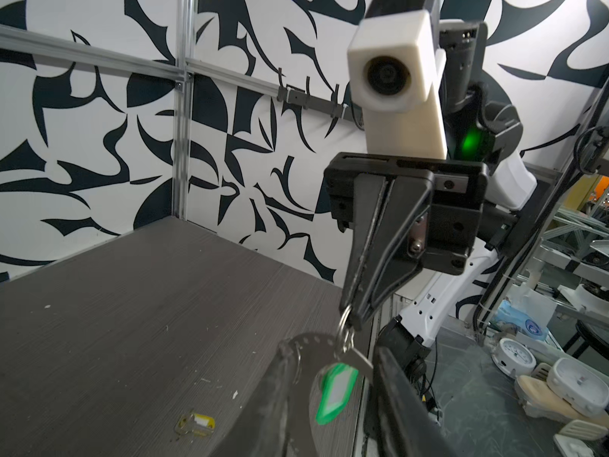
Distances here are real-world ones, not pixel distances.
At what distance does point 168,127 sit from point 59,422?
2.237 ft

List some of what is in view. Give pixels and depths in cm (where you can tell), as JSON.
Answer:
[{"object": "green tag", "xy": [333, 393]}, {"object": "small yellowish key", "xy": [195, 423], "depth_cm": 41.1}]

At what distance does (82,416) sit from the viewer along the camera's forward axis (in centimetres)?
39.9

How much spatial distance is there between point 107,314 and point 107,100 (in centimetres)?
45.3

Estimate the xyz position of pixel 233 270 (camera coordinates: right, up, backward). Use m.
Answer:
(-0.189, -0.106, -0.725)

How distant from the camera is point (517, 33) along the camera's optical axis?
488 millimetres

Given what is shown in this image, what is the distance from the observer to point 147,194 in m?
0.83

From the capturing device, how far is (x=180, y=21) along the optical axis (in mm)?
716

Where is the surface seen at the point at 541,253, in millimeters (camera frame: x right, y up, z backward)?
(590, -60, -578)

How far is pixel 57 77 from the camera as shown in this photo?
54.6cm

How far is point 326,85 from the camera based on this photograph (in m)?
0.66

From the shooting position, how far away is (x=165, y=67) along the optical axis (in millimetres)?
708

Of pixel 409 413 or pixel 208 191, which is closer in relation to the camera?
pixel 409 413

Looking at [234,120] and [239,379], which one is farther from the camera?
[234,120]

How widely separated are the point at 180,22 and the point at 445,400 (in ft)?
3.54

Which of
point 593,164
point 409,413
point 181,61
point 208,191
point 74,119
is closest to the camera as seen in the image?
point 409,413

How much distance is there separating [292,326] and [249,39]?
2.311ft

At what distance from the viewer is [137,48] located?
25.63 inches
